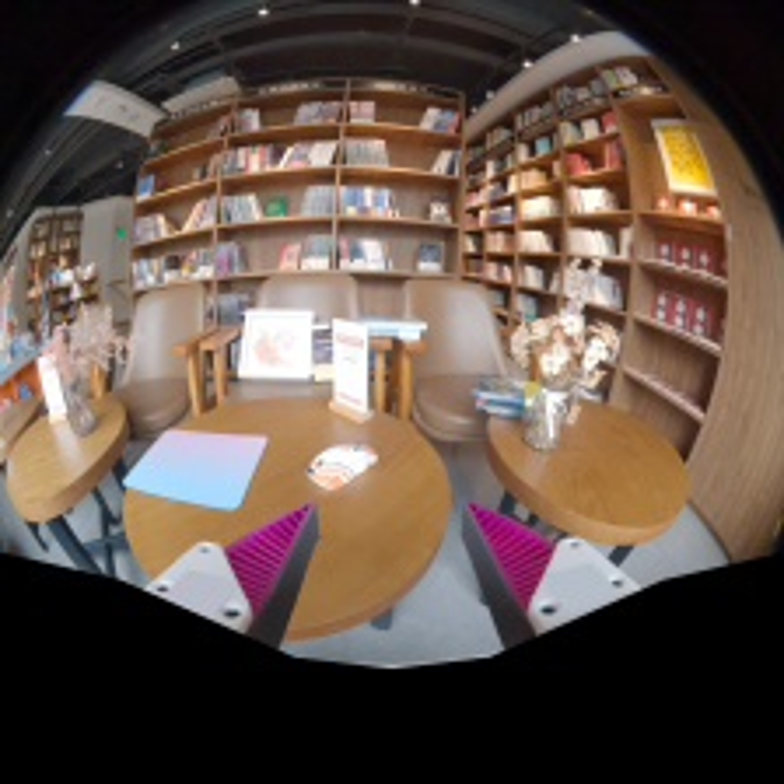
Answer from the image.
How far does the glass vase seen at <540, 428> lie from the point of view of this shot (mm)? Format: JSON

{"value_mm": 576}

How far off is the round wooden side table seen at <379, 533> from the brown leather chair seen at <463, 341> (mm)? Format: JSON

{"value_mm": 1058}

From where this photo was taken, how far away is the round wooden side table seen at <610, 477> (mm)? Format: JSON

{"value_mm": 491}

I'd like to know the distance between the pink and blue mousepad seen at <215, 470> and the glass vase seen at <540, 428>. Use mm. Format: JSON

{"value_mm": 629}

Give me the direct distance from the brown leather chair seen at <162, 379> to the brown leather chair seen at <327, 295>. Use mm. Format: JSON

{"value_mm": 823}

